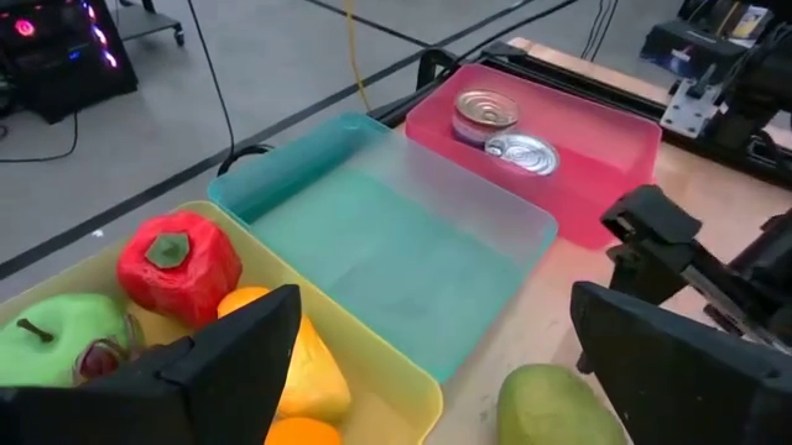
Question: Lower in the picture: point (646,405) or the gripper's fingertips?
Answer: Point (646,405).

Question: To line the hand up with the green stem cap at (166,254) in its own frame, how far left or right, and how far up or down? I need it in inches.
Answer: Left: 6.7 in / down: 2.2 in.

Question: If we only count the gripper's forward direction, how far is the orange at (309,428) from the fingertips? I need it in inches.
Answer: ~3.2 in.

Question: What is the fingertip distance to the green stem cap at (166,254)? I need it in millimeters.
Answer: ~234 mm.

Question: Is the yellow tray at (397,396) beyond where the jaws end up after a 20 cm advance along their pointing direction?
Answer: No.

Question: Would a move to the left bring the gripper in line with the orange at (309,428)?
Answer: Yes.

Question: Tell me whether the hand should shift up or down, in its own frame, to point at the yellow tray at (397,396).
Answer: Down.

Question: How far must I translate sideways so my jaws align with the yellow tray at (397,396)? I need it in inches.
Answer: Left: 0.5 in.

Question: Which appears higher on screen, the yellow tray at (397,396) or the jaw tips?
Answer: The jaw tips.

